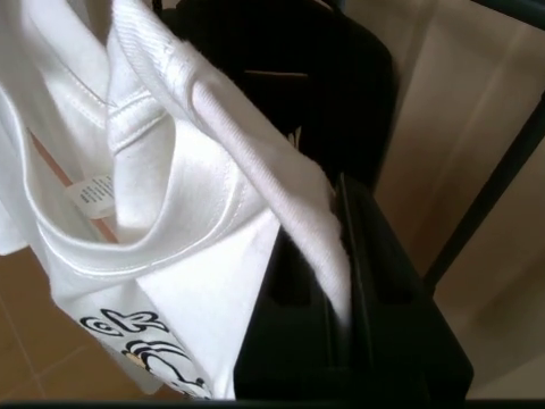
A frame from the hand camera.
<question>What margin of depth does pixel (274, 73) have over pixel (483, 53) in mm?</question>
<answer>124 millimeters</answer>
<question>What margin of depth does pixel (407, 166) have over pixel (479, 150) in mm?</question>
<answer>141 millimeters</answer>
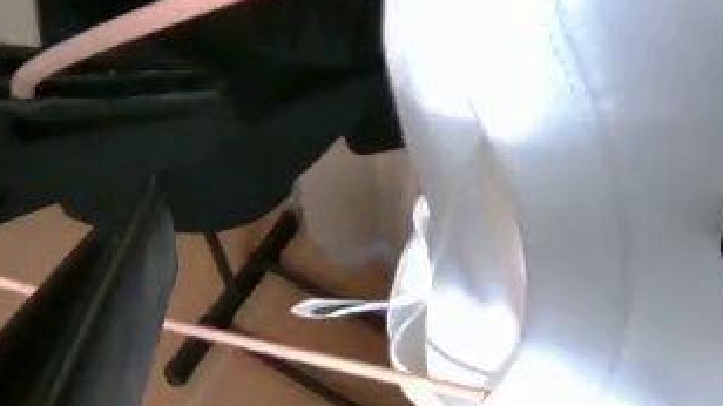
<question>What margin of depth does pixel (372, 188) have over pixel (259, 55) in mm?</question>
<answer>601 millimeters</answer>
